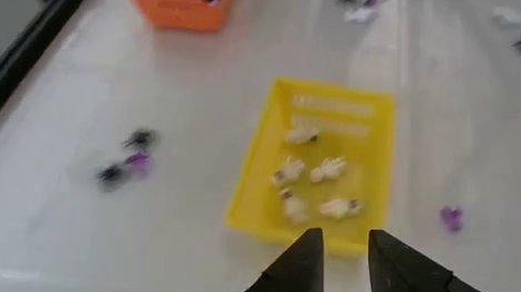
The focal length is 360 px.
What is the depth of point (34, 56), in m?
0.412
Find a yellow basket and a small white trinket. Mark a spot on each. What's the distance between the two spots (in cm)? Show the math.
Yellow basket: pixel (341, 110), depth ≈ 34.2 cm
Small white trinket: pixel (329, 171), depth ≈ 33.4 cm
Offset in the image plane ≈ 5.8 cm
Depth offset = 34.2 - 33.4 = 0.8 cm
Total distance = √(offset in the image plane² + depth offset²) = √(5.8² + 0.8²) = 5.9 cm
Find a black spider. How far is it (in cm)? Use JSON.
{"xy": [141, 139], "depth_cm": 36.0}
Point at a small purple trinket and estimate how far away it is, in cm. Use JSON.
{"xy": [451, 213], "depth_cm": 32.7}
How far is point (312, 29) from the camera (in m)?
0.454
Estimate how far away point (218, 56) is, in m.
0.426
